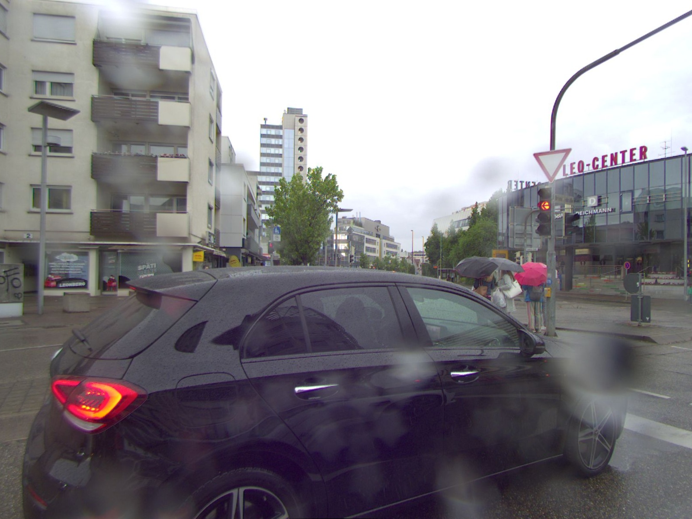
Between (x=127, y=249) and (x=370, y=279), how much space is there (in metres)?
22.4

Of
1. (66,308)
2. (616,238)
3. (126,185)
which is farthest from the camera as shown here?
(616,238)

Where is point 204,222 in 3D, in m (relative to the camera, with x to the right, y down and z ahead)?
(-8.81, -2.25, 26.39)

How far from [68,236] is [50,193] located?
18.9 ft

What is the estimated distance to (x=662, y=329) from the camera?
10.4m

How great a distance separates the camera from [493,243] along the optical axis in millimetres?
67822

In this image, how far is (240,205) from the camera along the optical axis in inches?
1282

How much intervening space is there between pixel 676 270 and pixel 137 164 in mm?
44461

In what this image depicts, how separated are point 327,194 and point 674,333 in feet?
76.6

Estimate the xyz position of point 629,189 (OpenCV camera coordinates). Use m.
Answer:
(26.48, -6.31, 40.33)

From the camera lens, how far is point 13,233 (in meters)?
20.9

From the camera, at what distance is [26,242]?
21192 millimetres

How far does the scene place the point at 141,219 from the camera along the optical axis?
23.2 meters

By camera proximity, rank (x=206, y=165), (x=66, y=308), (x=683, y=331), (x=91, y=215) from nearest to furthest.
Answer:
(x=683, y=331) < (x=66, y=308) < (x=91, y=215) < (x=206, y=165)

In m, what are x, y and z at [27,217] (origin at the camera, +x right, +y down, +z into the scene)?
(-15.85, -2.01, 20.89)

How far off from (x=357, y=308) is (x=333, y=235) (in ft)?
97.3

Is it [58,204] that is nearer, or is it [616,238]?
[58,204]

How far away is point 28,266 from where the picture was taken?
22.7 m

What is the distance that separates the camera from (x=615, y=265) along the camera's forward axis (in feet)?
147

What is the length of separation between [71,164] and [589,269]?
166ft

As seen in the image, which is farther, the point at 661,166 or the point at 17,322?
the point at 661,166

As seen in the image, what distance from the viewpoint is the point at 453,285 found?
9.27ft

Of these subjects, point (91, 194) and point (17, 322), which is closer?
point (17, 322)
